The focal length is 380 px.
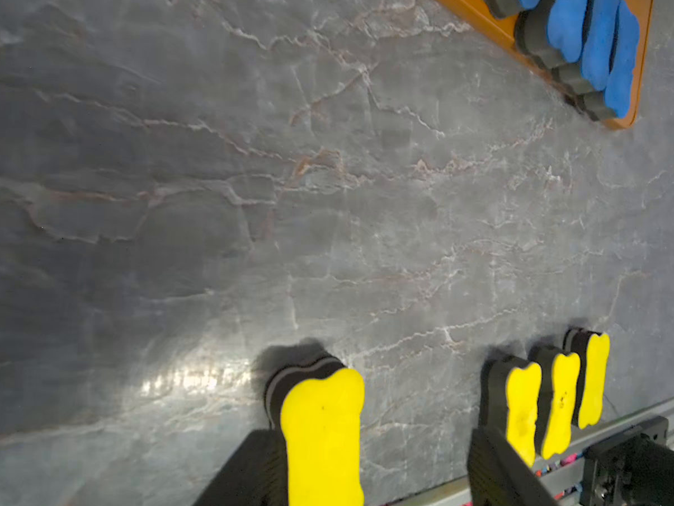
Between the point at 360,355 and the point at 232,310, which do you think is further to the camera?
the point at 360,355

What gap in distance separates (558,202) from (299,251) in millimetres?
210

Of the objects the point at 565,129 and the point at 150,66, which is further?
the point at 565,129

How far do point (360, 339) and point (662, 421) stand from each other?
0.462 metres

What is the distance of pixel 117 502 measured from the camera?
0.143 meters

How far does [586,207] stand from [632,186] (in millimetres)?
87

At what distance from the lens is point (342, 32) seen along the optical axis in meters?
0.163

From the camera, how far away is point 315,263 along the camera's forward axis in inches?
6.71

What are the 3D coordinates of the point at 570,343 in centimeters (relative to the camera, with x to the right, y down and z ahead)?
(18.6, 6.7, 28.8)

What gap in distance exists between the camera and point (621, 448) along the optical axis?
0.357 meters

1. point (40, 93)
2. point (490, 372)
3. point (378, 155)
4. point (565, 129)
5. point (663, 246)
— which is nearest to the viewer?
point (40, 93)

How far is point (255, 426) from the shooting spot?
6.52 inches

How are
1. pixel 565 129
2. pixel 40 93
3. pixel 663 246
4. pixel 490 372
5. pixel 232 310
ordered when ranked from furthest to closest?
pixel 663 246 > pixel 565 129 > pixel 490 372 > pixel 232 310 > pixel 40 93

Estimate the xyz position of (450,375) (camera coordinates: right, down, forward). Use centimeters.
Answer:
(7.0, 6.9, 22.6)

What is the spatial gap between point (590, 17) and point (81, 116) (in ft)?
0.872

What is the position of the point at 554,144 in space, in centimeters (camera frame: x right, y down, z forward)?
(15.7, -7.3, 25.6)

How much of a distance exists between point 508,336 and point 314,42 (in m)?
0.209

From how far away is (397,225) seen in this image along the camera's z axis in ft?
0.628

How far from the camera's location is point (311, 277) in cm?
17.0

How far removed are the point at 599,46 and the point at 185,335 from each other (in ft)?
0.911

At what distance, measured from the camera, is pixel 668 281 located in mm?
405

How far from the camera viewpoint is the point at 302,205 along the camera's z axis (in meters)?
0.164

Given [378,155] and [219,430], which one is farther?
[378,155]
